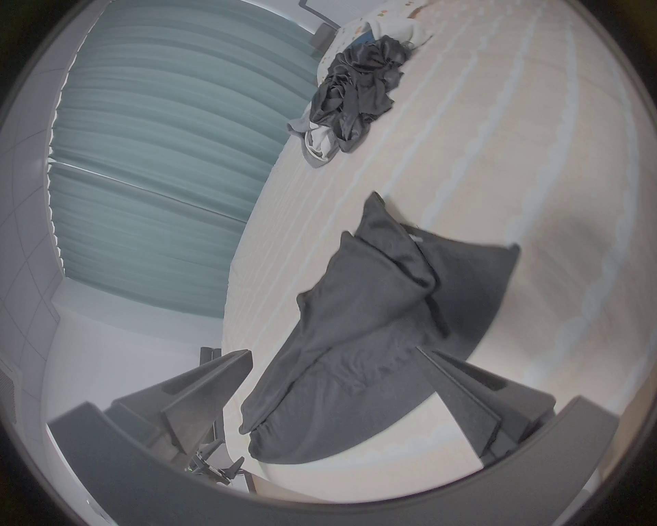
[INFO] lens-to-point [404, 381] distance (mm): 124
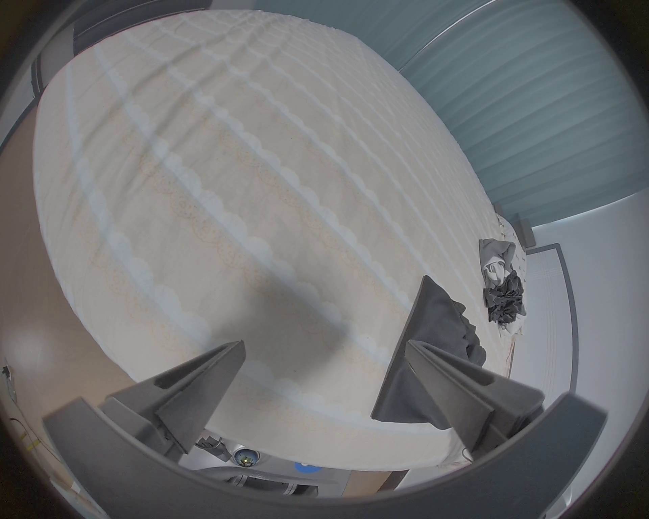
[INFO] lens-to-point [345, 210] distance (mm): 194
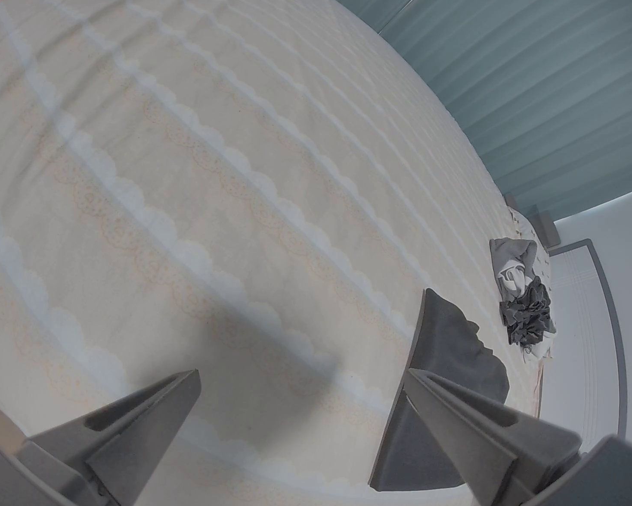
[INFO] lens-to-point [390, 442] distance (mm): 142
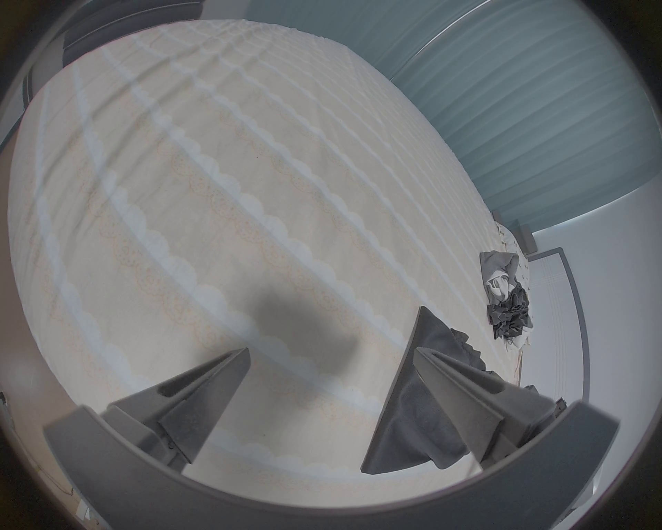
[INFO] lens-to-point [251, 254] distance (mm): 131
